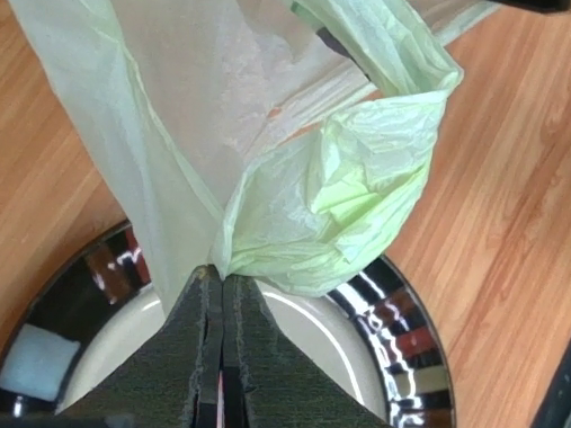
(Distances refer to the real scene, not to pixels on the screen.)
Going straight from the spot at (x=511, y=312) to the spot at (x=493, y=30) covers 16.2 centimeters.
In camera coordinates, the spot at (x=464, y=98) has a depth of 42.0 centimeters.
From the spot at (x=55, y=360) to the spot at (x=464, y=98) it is 26.2 centimeters.
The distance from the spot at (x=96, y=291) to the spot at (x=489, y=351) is 22.4 centimeters.
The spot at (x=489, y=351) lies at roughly 41.4 centimeters from the camera.
